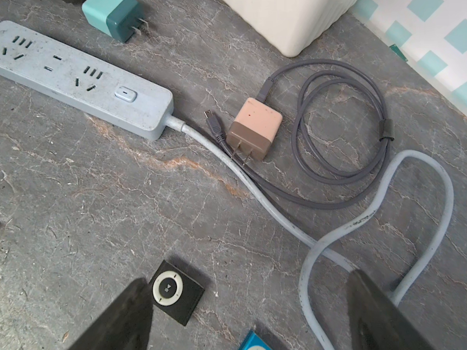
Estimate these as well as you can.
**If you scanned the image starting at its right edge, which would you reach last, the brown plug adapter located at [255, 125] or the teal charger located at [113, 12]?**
the teal charger

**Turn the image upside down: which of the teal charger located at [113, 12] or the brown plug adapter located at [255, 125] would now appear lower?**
the teal charger

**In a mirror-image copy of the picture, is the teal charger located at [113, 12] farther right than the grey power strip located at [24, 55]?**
no

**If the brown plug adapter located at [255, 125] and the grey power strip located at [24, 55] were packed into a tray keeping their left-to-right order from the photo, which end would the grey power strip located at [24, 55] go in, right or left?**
left

